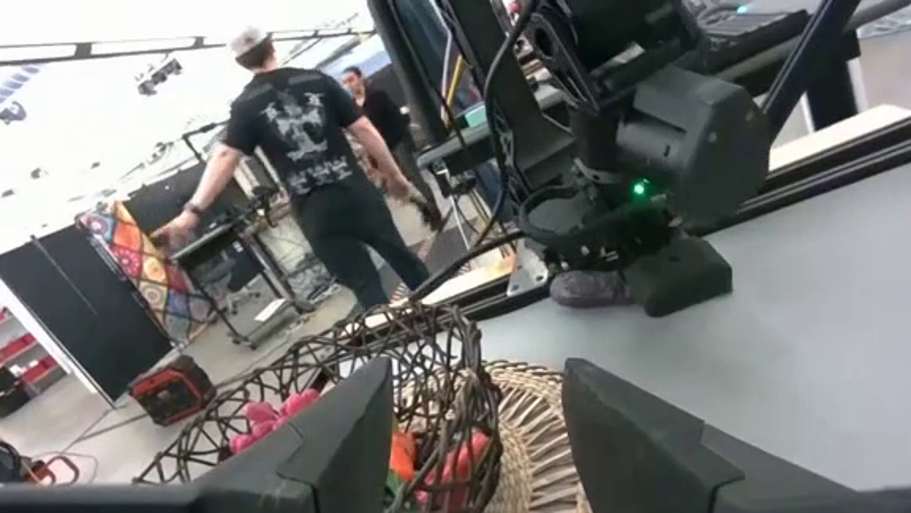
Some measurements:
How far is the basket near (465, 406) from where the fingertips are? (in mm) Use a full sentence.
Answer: The gap between the jaw tips and the basket near (465, 406) is about 158 millimeters.
